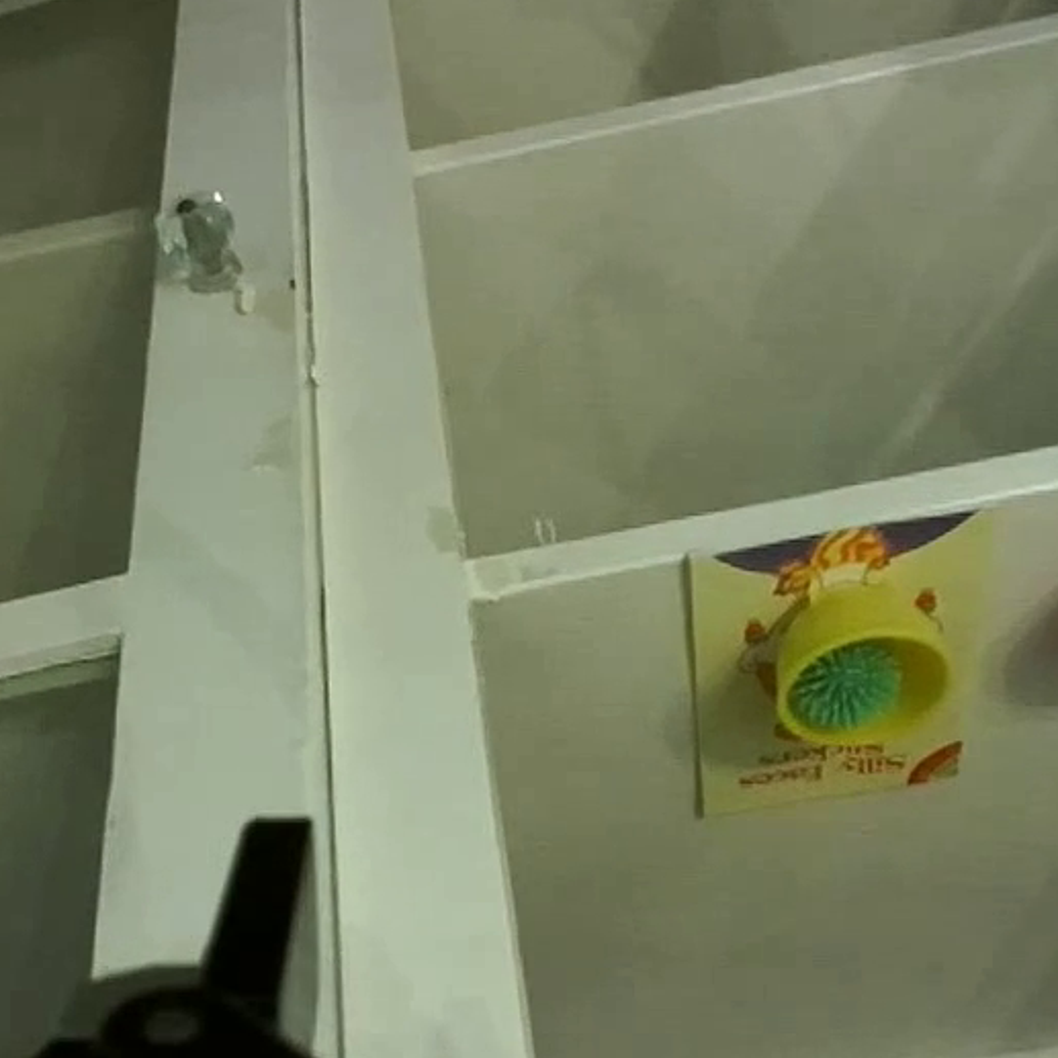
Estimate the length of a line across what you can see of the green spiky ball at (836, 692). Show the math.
Real size ≈ 3.9 cm
Opposite edges: (792, 715), (898, 662)
Size in the image = √((898 - 792)² + (715 - 662)²) = 119 px
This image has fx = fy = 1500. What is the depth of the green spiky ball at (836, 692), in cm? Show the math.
Depth = focal length × real size / size in the image = 1500 × 3.9 / 119 = 49.2 cm
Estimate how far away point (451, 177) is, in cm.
70.0
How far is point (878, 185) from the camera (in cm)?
72.2
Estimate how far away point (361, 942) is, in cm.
38.8
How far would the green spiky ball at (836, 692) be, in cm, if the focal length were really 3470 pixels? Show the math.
Depth = focal length × real size / size in the image = 3470 × 3.9 / 119 = 113.7 cm
